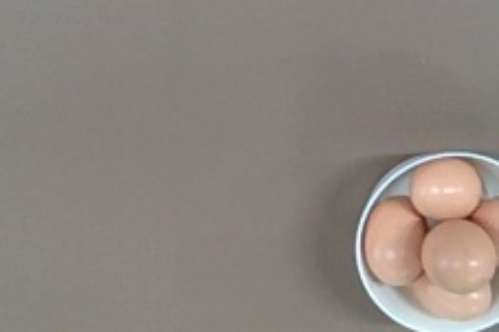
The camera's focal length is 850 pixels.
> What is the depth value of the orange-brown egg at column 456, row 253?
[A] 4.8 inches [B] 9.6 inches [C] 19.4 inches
[C]
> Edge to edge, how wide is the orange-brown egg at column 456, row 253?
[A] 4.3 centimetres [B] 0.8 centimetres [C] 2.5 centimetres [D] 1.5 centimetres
[A]
